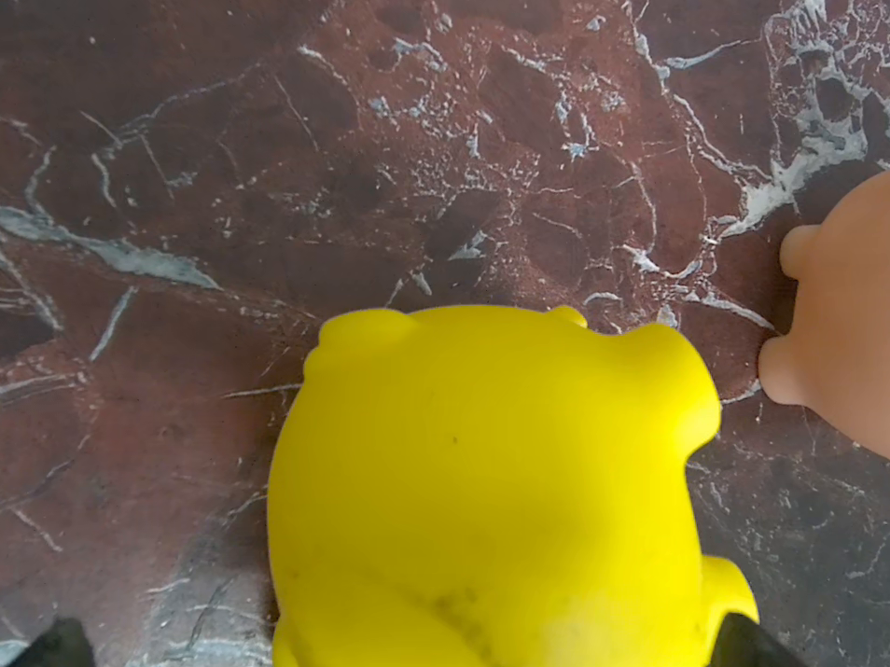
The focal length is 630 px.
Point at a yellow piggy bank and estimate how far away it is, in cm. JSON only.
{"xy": [504, 602], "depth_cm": 11.2}
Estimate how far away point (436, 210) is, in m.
0.219
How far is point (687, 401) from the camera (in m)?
0.131
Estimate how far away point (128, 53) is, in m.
0.183
